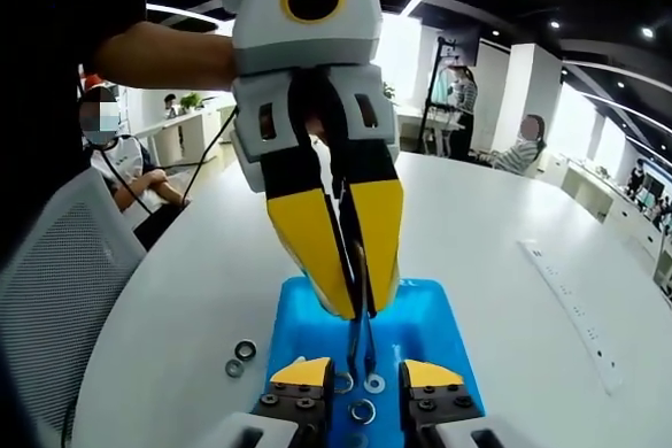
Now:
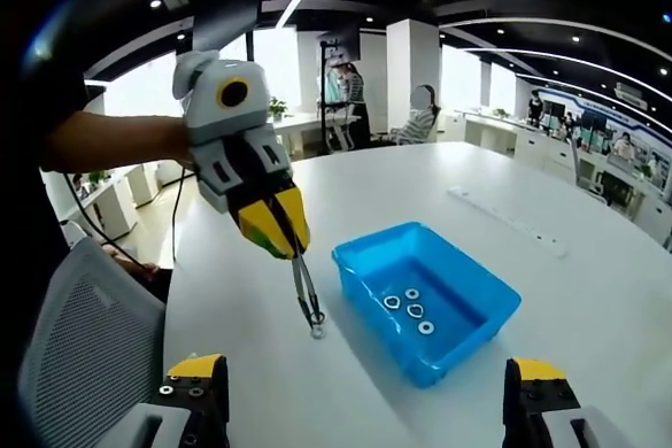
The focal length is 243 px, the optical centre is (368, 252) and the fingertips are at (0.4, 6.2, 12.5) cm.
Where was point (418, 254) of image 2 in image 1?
[422, 324]
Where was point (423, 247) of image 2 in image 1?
[429, 318]
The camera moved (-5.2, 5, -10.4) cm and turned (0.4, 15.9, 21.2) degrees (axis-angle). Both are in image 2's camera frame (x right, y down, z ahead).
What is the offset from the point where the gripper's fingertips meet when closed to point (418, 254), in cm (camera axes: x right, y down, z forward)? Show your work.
Same point in image 1: (422, 324)
Lens distortion: small
With the camera's turn undone = (422, 324) rotated by (-0.4, -15.9, -21.2) degrees = (377, 312)
Shift in y = 312 − 254 = 58 px
Pixels from centre = 312 − 252 = 60 px
Depth = (focal length × move down − pixels from centre × move ahead) ÷ shift = (243 × 5 − 60 × (-10.4)) ÷ 58 = (1215 − (-624)) ÷ 58 = 1839 ÷ 58 = 31.7 cm
Right of the camera = (x − centre x) × depth ÷ focal length = (418 − 368) × 31.7 ÷ 243 = 6.5 cm
Down from the camera = (y − centre y) × depth ÷ focal length = (254 − 252) × 31.7 ÷ 243 = 0.3 cm
From the fingertips = (right, down, depth) − fingertips = (6.5, 0.3, 31.7) − (0.4, 6.2, 12.5) = (6.1, -5.9, 19.2) cm
Between the fingers? no
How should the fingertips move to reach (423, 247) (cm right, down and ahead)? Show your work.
Same point in image 1: (429, 318)
Lens distortion: small
With the camera's turn undone = (429, 318) rotated by (-0.4, -15.9, -21.2) degrees = (381, 304)
Shift in y = 304 − 247 = 57 px
Pixels from centre = 304 − 252 = 52 px
Depth = (focal length × move down − pixels from centre × move ahead) ÷ shift = (243 × 5 − 52 × (-10.4)) ÷ 57 = (1215 − (-540.8)) ÷ 57 = 1755.8 ÷ 57 = 30.8 cm
Right of the camera = (x − centre x) × depth ÷ focal length = (423 − 368) × 30.8 ÷ 243 = 7.0 cm
Down from the camera = (y − centre y) × depth ÷ focal length = (247 − 252) × 30.8 ÷ 243 = -0.6 cm
From the fingertips = (right, down, depth) − fingertips = (7.0, -0.6, 30.8) − (0.4, 6.2, 12.5) = (6.6, -6.8, 18.3) cm
Between the fingers? no
